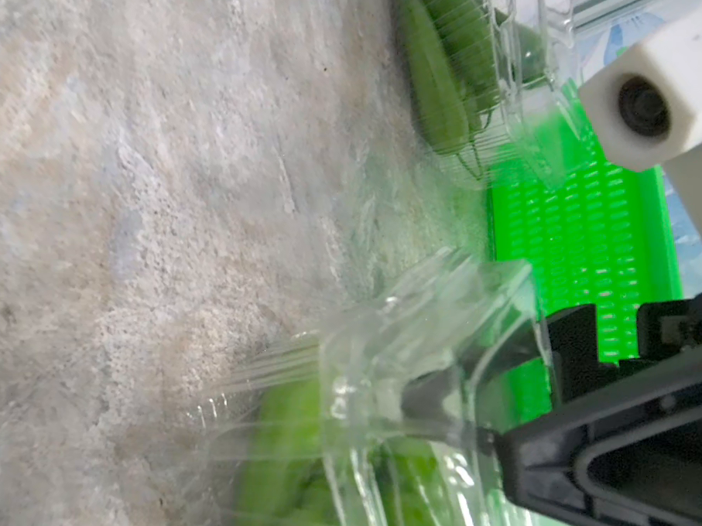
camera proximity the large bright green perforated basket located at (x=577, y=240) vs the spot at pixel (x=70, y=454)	spot at pixel (x=70, y=454)
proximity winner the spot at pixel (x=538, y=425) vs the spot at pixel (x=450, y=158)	spot at pixel (x=538, y=425)
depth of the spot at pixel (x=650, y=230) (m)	0.38
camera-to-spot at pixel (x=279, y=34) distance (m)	0.23
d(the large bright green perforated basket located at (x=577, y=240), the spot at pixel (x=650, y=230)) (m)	0.04
